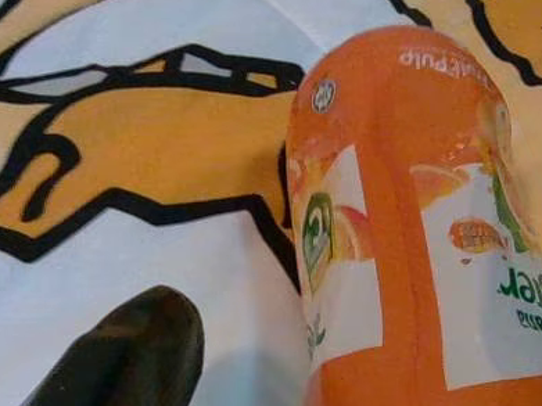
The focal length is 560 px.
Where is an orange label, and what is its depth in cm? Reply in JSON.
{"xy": [434, 341], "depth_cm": 8.8}
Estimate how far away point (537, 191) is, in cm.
15.4
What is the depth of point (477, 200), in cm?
10.5
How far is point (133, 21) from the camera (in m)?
0.20
